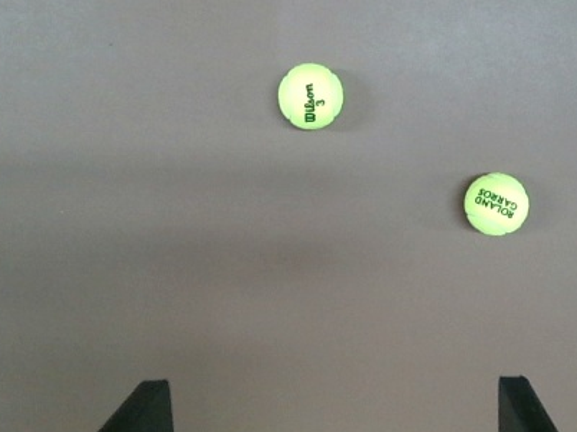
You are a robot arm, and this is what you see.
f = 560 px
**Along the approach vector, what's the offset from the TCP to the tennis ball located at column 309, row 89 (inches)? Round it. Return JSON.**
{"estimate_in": 16}

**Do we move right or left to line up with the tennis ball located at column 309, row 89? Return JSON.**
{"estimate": "left"}

